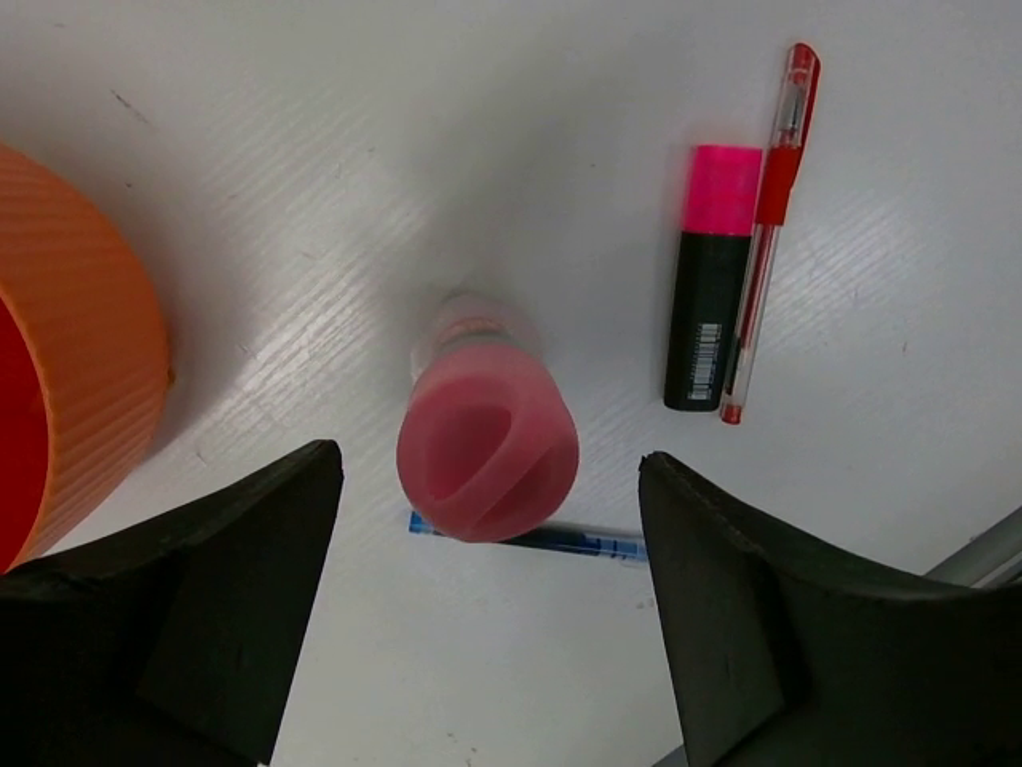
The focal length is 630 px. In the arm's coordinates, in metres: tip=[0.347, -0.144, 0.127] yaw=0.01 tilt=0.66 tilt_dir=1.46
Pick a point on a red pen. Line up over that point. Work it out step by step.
Red pen: pixel (800, 83)
Going straight down, the gripper lands at: (485, 459)
Offset right in the image ≈ 0.125 m
Offset up in the image ≈ 0.110 m
Image right, in the arm's axes = (cos(yaw), sin(yaw)) = (cos(0.01), sin(0.01)) = (1.000, 0.010)
Image up, in the arm's axes = (-sin(yaw), cos(yaw)) = (-0.010, 1.000)
Move = offset right × image right + offset up × image up = 0.125 × (1.000, 0.010) + 0.110 × (-0.010, 1.000) = (0.124, 0.111) m
New position = tip + move = (0.347, -0.144) + (0.124, 0.111) = (0.471, -0.033) m
Distance to move = √(0.124² + 0.111²) = 0.166 m
Lined up already (within 0.02 m)? 0.166 ≥ 0.02, so no
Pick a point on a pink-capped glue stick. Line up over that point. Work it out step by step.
Pink-capped glue stick: pixel (487, 440)
Going straight down, the gripper lands at: (485, 459)
Offset right in the image ≈ 0.000 m
Offset up in the image ≈ 0.009 m
Image right, in the arm's axes = (cos(yaw), sin(yaw)) = (cos(0.01), sin(0.01)) = (1.000, 0.010)
Image up, in the arm's axes = (-sin(yaw), cos(yaw)) = (-0.010, 1.000)
Move = offset right × image right + offset up × image up = 0.000 × (1.000, 0.010) + 0.009 × (-0.010, 1.000) = (0.000, 0.009) m
New position = tip + move = (0.347, -0.144) + (0.000, 0.009) = (0.347, -0.135) m
Distance to move = √(0.000² + 0.009²) = 0.009 m
Lined up already (within 0.02 m)? 0.009 < 0.02, so yes
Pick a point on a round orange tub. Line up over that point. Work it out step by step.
Round orange tub: pixel (83, 334)
Going straight down, the gripper lands at: (485, 459)
Offset right in the image ≈ -0.109 m
Offset up in the image ≈ 0.026 m
Image right, in the arm's axes = (cos(yaw), sin(yaw)) = (cos(0.01), sin(0.01)) = (1.000, 0.010)
Image up, in the arm's axes = (-sin(yaw), cos(yaw)) = (-0.010, 1.000)
Move = offset right × image right + offset up × image up = -0.109 × (1.000, 0.010) + 0.026 × (-0.010, 1.000) = (-0.109, 0.025) m
New position = tip + move = (0.347, -0.144) + (-0.109, 0.025) = (0.238, -0.119) m
Distance to move = √((-0.109)² + 0.025²) = 0.112 m
Lined up already (within 0.02 m)? 0.112 ≥ 0.02, so no
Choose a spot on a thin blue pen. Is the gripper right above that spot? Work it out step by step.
Thin blue pen: pixel (566, 539)
Going straight down, the gripper lands at: (485, 459)
Offset right in the image ≈ 0.041 m
Offset up in the image ≈ -0.079 m
Image right, in the arm's axes = (cos(yaw), sin(yaw)) = (cos(0.01), sin(0.01)) = (1.000, 0.010)
Image up, in the arm's axes = (-sin(yaw), cos(yaw)) = (-0.010, 1.000)
Move = offset right × image right + offset up × image up = 0.041 × (1.000, 0.010) + (-0.079) × (-0.010, 1.000) = (0.042, -0.079) m
New position = tip + move = (0.347, -0.144) + (0.042, -0.079) = (0.389, -0.223) m
Distance to move = √(0.042² + (-0.079)²) = 0.089 m
Lined up (within 0.02 m)? 0.089 ≥ 0.02, so no
